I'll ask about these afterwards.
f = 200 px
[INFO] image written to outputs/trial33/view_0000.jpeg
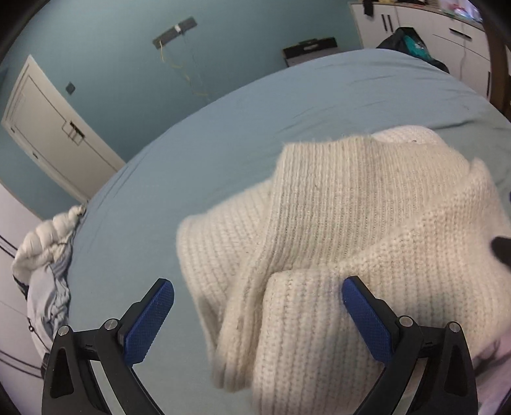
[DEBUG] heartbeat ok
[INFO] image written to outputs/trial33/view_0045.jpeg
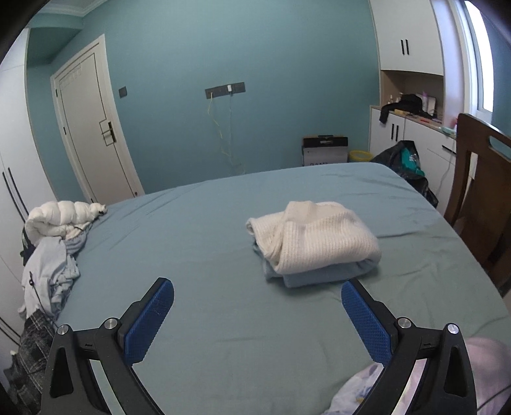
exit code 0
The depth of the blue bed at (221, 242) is 598 mm.
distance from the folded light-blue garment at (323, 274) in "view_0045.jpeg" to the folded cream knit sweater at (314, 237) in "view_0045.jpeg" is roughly 91 mm
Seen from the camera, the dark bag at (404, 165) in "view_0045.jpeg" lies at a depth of 1112 mm.
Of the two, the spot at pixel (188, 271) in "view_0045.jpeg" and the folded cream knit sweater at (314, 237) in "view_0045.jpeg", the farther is the spot at pixel (188, 271) in "view_0045.jpeg".
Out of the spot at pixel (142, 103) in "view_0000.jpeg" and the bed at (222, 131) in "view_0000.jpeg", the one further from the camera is the spot at pixel (142, 103) in "view_0000.jpeg".
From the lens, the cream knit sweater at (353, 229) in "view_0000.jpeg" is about 144 mm away.
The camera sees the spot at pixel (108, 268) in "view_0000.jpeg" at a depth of 347 mm.
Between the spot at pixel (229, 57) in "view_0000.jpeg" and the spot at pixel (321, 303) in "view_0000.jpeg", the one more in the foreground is the spot at pixel (321, 303) in "view_0000.jpeg".
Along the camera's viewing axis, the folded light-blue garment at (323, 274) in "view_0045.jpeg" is 417 mm out.
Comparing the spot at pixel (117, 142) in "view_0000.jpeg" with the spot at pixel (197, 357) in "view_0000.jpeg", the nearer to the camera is the spot at pixel (197, 357) in "view_0000.jpeg".
